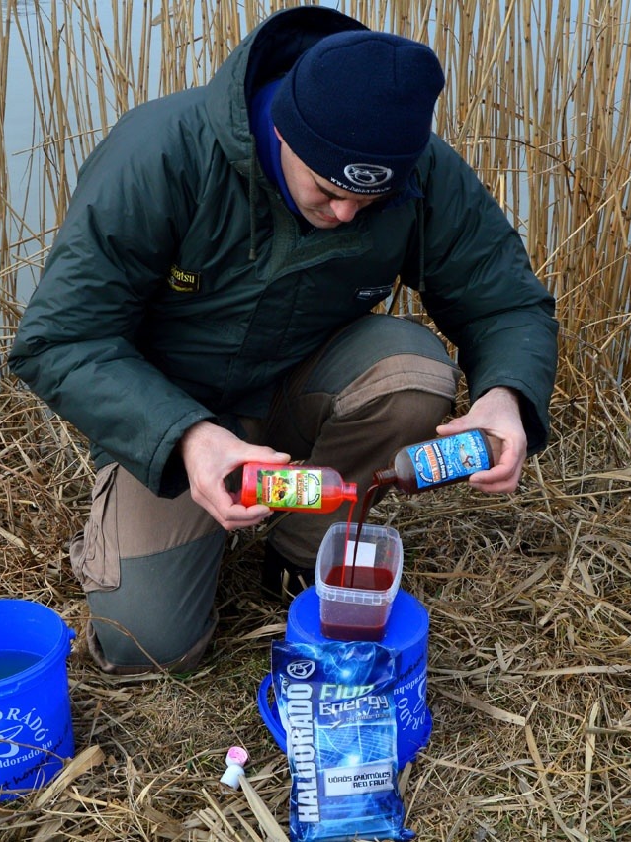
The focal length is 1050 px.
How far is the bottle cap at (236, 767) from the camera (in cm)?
174.0
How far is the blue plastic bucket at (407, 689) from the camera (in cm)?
176.2
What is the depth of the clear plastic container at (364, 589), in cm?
182.4
